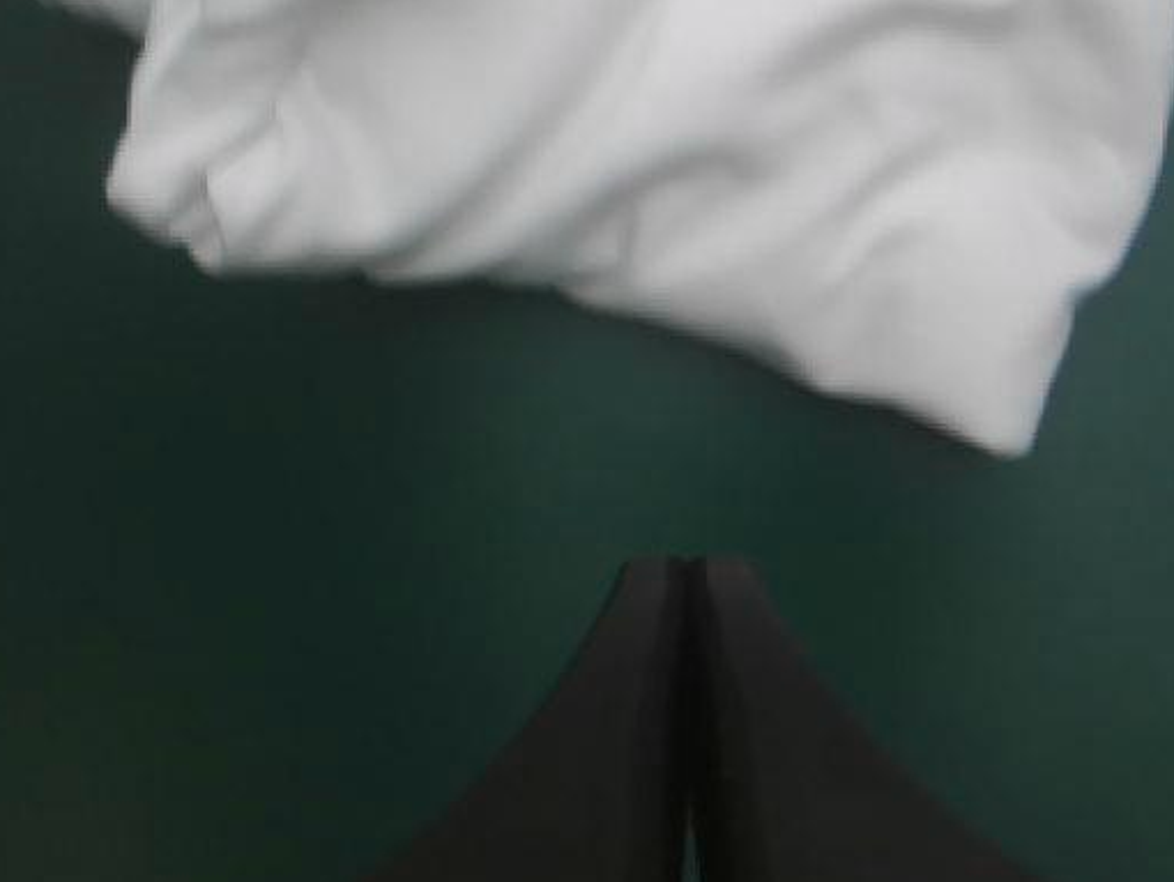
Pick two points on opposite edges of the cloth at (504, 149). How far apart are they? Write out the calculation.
Actual size ~ 23.0 cm
Opposite edges: (120, 149), (1161, 149)
Size in pixels = 1161 - 120 = 1041 px
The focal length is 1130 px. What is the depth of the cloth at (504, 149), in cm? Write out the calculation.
Depth = focal length * actual size / size in pixels = 1130 * 23.0 / 1041 = 25.0 cm
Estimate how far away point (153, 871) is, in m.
0.285
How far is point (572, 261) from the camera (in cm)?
26.6
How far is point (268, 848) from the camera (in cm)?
28.2
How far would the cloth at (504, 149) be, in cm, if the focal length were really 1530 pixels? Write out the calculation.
Depth = focal length * actual size / size in pixels = 1530 * 23.0 / 1041 = 33.8 cm
